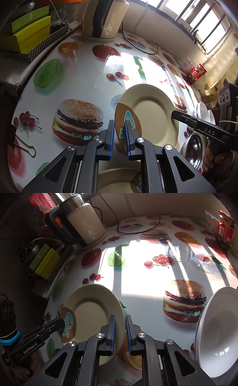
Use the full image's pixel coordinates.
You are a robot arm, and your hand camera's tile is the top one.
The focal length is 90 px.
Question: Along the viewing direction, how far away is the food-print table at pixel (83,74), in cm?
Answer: 19.4 centimeters.

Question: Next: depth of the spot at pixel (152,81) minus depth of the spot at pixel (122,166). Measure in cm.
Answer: 12.9 centimeters.

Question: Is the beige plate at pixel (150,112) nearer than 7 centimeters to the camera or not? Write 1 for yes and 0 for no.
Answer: 0

